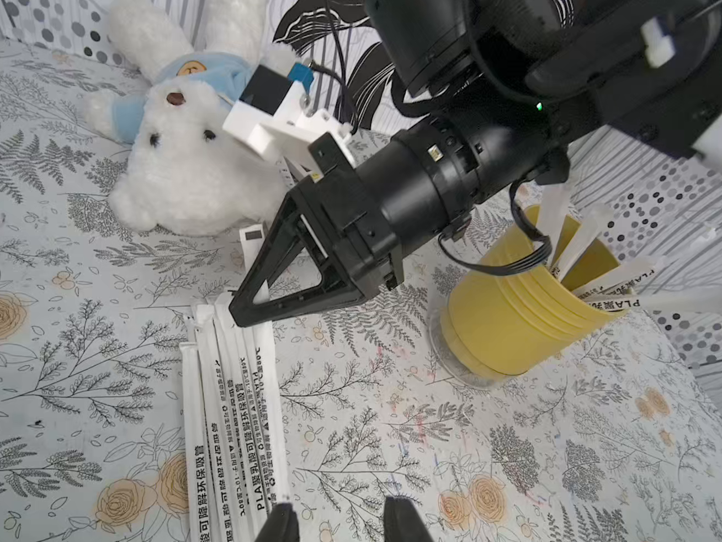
Copying the photo's arrangement of the plush bear located at (196, 183) and the yellow cup located at (509, 319) onto a shelf, which side would the yellow cup located at (509, 319) occupy, right or left?
(1) left (2) right

2

Seen from the camera, would moving rightward make the gripper's sideways miss of the plush bear located at (196, 183) worse?
(1) no (2) yes

2

If a level laser beam moves downward across the image from its top, which of the yellow cup located at (509, 319) or the plush bear located at (196, 183) does it cross first?
(1) the plush bear (2) the yellow cup

1

